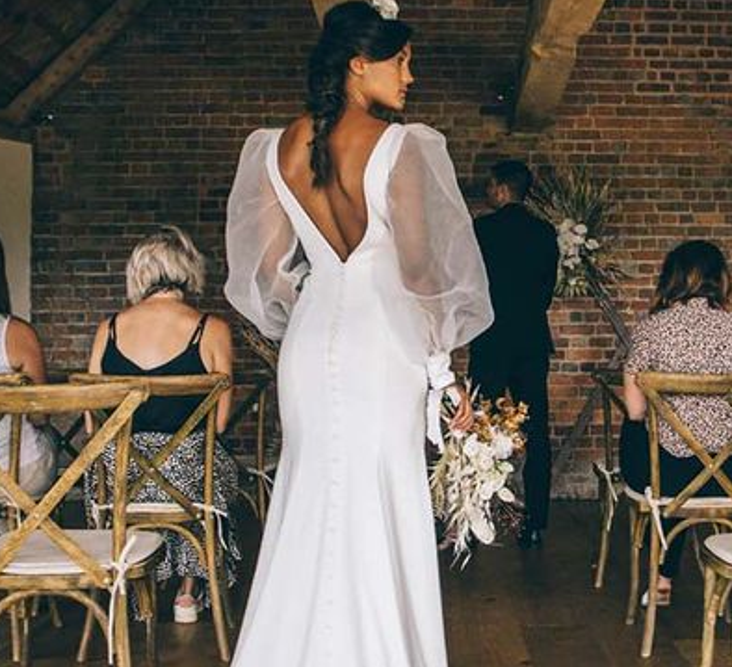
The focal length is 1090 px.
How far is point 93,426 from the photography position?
11.8 feet

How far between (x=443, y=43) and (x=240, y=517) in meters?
3.34

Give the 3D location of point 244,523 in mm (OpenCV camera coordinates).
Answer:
(-674, 1064, 6156)

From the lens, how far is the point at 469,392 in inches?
102

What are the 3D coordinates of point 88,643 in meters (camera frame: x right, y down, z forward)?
(-0.96, 1.08, 3.84)

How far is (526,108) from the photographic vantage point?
636 cm

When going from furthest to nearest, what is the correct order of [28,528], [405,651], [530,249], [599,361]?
1. [599,361]
2. [530,249]
3. [28,528]
4. [405,651]

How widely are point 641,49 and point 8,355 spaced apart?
482cm

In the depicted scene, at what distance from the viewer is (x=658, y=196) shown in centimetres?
714

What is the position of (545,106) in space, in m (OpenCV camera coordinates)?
(1.03, -1.30, 6.22)

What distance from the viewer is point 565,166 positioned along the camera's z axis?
715 centimetres

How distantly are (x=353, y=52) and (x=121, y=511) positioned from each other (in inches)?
49.6

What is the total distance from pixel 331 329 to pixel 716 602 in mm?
1347

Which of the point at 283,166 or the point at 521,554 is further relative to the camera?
the point at 521,554

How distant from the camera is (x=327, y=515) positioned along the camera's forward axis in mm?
2313

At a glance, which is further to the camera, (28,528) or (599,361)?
(599,361)

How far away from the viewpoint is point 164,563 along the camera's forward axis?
4.30m

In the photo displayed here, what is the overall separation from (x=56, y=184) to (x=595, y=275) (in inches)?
142

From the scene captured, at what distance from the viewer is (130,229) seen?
290 inches

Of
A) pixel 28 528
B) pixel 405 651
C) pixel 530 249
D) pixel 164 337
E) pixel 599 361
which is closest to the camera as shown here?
pixel 405 651

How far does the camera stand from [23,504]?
2737 mm

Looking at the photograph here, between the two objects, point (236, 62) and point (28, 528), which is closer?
point (28, 528)

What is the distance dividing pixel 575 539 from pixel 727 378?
259 cm
